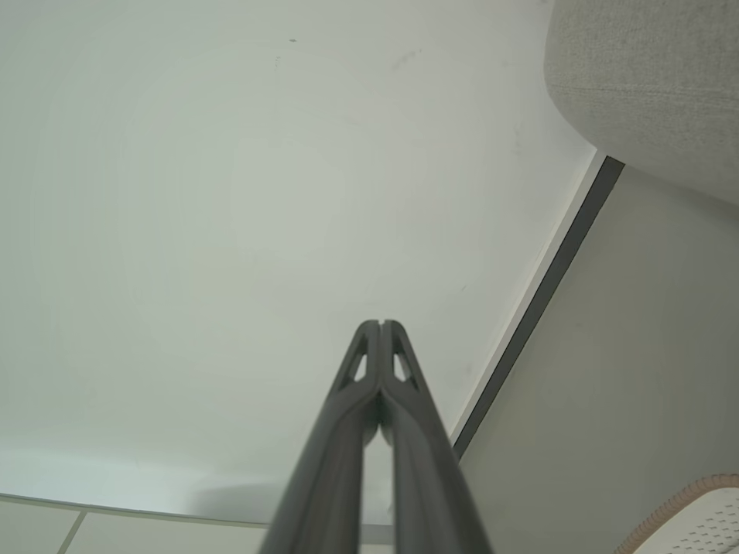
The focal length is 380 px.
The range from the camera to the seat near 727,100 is 19 cm.
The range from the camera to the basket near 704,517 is 31 cm.
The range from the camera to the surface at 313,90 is 60 cm.
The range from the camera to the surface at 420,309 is 80 cm.
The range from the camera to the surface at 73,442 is 91 cm.
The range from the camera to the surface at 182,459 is 97 cm.
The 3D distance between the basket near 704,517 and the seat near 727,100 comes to 37 cm.
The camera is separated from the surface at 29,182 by 64 cm.
